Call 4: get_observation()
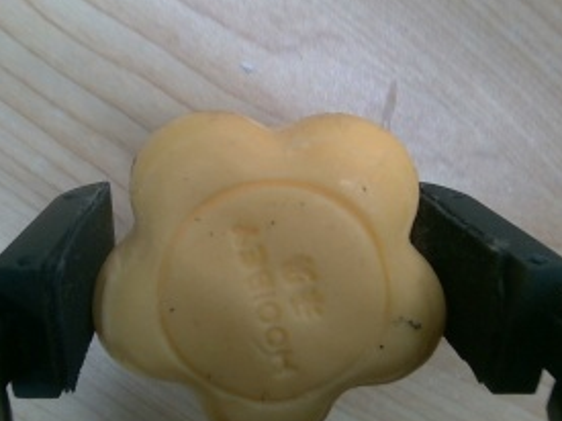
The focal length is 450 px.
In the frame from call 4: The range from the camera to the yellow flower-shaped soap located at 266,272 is 64 mm.
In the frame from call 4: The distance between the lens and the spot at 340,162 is 66 mm.
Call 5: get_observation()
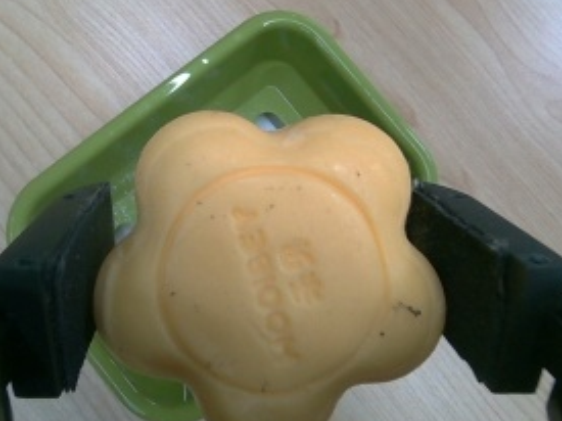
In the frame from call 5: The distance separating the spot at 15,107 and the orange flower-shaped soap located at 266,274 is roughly 158 mm.
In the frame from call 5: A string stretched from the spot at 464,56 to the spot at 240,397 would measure 191 mm.
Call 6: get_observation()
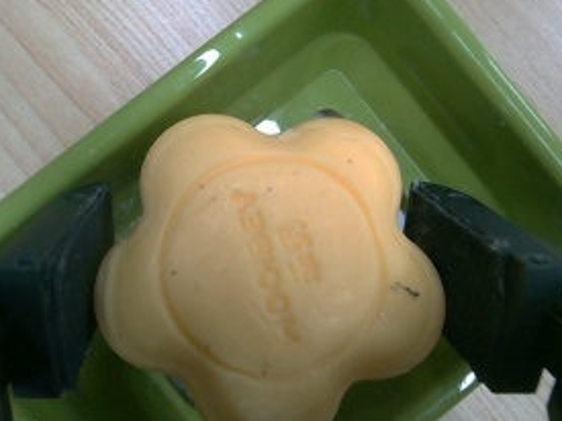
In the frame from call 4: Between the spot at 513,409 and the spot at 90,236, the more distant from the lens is the spot at 513,409.
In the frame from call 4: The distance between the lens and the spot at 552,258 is 70 mm.
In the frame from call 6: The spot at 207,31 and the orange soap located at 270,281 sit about 93 mm from each other.
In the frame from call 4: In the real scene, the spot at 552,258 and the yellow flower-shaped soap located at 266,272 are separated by 42 mm, point to point.
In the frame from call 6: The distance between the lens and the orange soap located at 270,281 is 66 mm.
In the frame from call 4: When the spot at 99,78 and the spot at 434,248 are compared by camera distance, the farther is the spot at 99,78.
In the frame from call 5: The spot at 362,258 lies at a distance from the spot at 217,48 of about 109 mm.
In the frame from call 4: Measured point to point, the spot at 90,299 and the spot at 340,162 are 48 mm apart.
